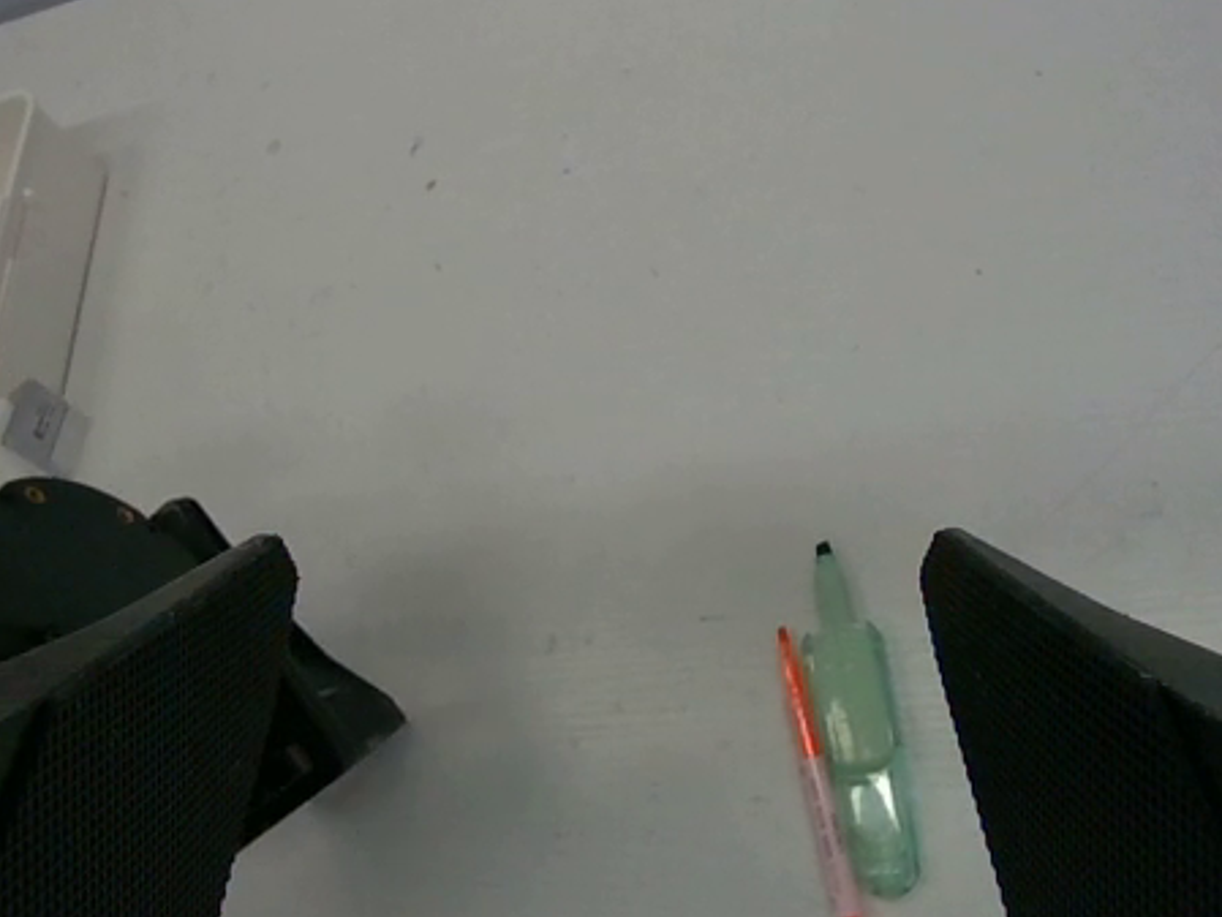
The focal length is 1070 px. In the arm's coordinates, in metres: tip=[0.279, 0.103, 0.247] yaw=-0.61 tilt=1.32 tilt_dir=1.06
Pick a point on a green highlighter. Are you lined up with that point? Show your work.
Green highlighter: at (847, 651)
Going straight down, the gripper lands at: (875, 739)
Offset right in the picture ≈ -0.006 m
Offset up in the picture ≈ 0.028 m
Picture right, in the arm's axes = (cos(yaw), sin(yaw)) = (cos(-0.61), sin(-0.61)) = (0.820, -0.573)
Picture up, in the arm's axes = (-sin(yaw), cos(yaw)) = (0.573, 0.820)
Move = offset right × picture right + offset up × picture up = -0.006 × (0.820, -0.573) + 0.028 × (0.573, 0.820) = (0.011, 0.026) m
Goal = tip + move = (0.279, 0.103) + (0.011, 0.026) = (0.290, 0.129) m
Distance to move = √(0.011² + 0.026²) = 0.028 m
Lined up (within 0.02 m)? 0.028 ≥ 0.02, so no
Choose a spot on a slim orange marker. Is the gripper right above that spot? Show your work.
Slim orange marker: at (834, 858)
Going straight down, the gripper lands at: (875, 739)
Offset right in the picture ≈ -0.017 m
Offset up in the picture ≈ -0.035 m
Picture right, in the arm's axes = (cos(yaw), sin(yaw)) = (cos(-0.61), sin(-0.61)) = (0.820, -0.573)
Picture up, in the arm's axes = (-sin(yaw), cos(yaw)) = (0.573, 0.820)
Move = offset right × picture right + offset up × picture up = -0.017 × (0.820, -0.573) + (-0.035) × (0.573, 0.820) = (-0.034, -0.019) m
Goal = tip + move = (0.279, 0.103) + (-0.034, -0.019) = (0.245, 0.084) m
Distance to move = √((-0.034)² + (-0.019)²) = 0.039 m
Lined up (within 0.02 m)? 0.039 ≥ 0.02, so no
